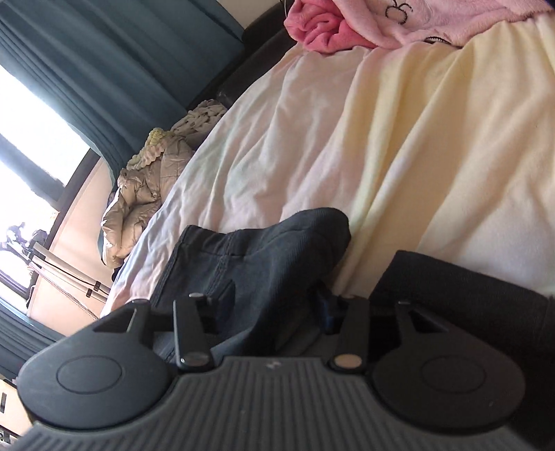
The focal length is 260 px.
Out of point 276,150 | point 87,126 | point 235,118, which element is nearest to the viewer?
point 276,150

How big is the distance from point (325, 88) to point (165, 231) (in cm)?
28.8

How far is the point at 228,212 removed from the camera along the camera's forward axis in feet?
0.940

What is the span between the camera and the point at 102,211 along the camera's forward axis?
4.231 ft

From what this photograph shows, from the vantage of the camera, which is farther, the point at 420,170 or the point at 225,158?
the point at 225,158

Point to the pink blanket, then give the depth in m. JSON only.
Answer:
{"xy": [332, 27], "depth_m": 0.310}

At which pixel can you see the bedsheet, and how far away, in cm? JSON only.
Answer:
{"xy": [399, 138], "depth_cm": 17.1}

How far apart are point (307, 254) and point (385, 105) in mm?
158

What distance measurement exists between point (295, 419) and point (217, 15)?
73.09 inches

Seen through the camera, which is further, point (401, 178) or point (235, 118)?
point (235, 118)

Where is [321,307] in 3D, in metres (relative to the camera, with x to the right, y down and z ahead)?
(0.020, 0.034, 0.099)

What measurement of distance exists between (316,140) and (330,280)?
6.40 inches

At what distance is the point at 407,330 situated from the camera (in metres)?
0.065

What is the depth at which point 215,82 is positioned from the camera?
1.363 meters

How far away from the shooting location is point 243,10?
1193 mm

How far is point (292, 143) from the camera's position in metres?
0.266

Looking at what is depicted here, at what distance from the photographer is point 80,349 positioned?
0.162 ft

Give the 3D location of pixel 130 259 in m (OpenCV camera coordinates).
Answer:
(-0.236, 0.061, 0.381)

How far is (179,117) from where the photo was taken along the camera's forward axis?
132.0cm
